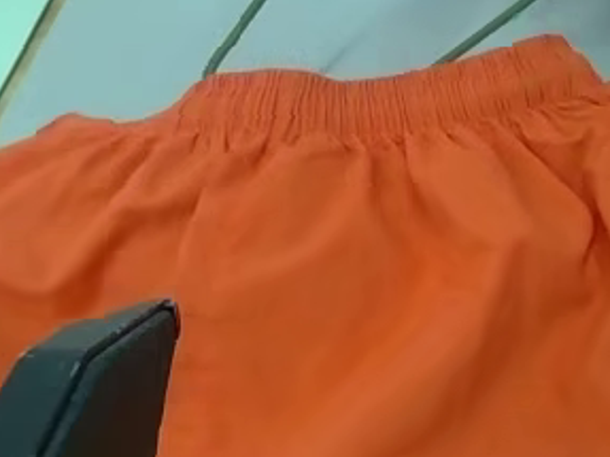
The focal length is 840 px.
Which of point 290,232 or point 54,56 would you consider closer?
point 290,232

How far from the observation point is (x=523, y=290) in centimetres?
27.9

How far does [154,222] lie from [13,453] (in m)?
0.285

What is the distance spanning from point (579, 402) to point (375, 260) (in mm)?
94

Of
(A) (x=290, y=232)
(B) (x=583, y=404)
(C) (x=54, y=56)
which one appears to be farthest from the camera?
(C) (x=54, y=56)

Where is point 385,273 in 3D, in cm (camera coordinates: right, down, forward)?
(2.9, 1.6, 30.5)

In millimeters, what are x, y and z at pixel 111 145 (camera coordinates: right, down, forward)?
(-86, -37, 387)

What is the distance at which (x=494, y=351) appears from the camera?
269 mm

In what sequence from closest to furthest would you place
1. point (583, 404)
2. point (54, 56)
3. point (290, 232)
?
1. point (583, 404)
2. point (290, 232)
3. point (54, 56)

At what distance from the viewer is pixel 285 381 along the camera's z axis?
287mm

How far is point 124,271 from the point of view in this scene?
1.120ft

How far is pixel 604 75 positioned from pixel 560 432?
17.4 centimetres

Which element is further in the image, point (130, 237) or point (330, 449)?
point (130, 237)

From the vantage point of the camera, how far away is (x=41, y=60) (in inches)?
20.11

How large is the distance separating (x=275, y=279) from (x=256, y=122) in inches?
3.39

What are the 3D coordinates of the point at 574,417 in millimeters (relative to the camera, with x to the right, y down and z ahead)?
(81, 57, 246)

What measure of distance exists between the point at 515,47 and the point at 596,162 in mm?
73

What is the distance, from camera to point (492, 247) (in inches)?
11.53

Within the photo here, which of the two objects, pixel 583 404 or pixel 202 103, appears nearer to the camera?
pixel 583 404

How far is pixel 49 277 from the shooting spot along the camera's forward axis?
1.148 ft

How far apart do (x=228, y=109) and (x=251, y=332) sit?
120mm

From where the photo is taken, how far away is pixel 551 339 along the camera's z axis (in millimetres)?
266

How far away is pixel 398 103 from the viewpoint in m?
0.357
